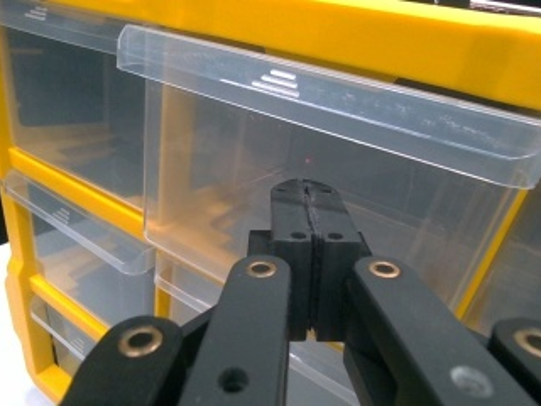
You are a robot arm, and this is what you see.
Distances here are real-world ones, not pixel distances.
range the spot at (344, 235) to the spot at (24, 41) = 19.3 centimetres
the spot at (68, 200) camera depth = 20.0 centimetres
Distance (the spot at (489, 36), the spot at (68, 200)) = 20.2 centimetres
depth order the spot at (355, 320) vs the spot at (24, 41) - farther = the spot at (24, 41)
the spot at (350, 71) → the spot at (418, 134) length = 3.6 centimetres
